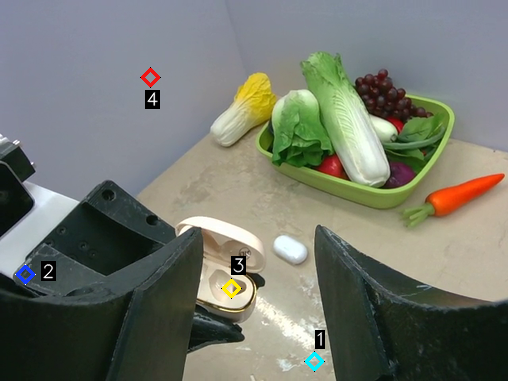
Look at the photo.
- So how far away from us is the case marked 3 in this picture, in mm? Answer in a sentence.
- The depth is 164 millimetres.
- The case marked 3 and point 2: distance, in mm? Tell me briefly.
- About 106 millimetres apart.
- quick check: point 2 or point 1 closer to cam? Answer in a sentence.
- Point 2 sits closer.
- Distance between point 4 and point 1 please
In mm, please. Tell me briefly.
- Best guess: 694 millimetres.
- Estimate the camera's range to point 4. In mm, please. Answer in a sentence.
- Its depth is about 747 millimetres.
